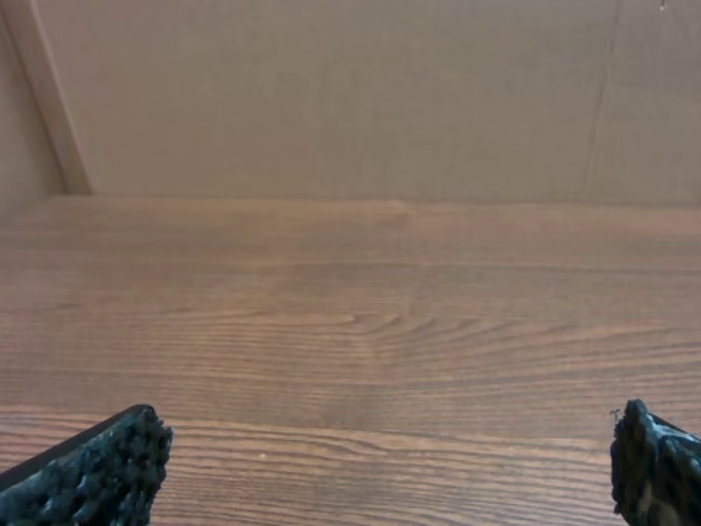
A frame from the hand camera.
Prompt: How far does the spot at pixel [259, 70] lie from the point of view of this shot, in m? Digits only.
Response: 0.582

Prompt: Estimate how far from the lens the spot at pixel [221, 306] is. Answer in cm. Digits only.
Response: 44.1

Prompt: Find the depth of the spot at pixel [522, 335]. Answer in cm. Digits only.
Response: 36.8

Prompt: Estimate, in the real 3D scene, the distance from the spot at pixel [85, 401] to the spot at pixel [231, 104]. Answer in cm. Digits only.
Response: 39.5

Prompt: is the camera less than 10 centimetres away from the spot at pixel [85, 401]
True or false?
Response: False

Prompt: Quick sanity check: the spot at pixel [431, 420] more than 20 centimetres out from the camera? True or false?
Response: True

